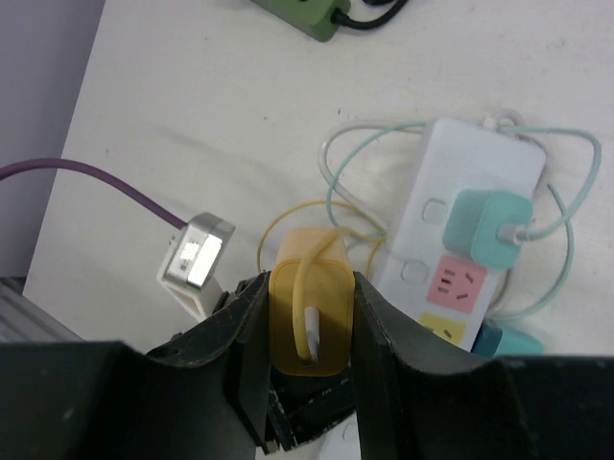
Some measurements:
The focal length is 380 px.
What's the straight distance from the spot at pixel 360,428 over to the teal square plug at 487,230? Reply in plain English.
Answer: Estimated: 13.3 centimeters.
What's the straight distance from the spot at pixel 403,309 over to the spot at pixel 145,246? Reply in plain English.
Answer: Estimated: 31.7 centimeters.
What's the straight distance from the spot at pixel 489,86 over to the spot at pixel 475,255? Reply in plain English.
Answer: Estimated: 17.3 centimeters.
